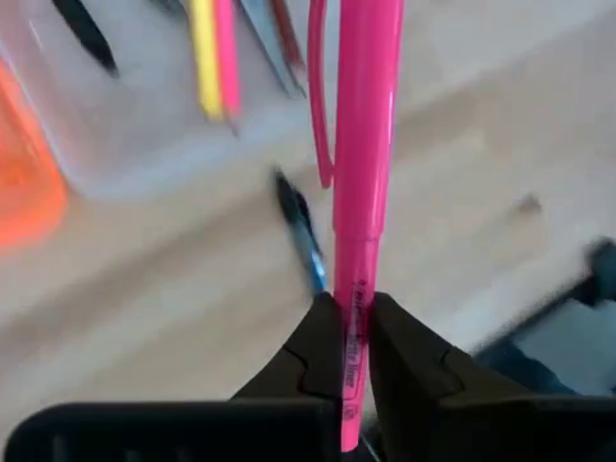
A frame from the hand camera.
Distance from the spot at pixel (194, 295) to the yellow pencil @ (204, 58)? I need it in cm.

11.9cm.

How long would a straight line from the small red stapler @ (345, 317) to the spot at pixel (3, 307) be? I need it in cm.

Not visible.

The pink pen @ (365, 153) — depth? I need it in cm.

7.6cm.

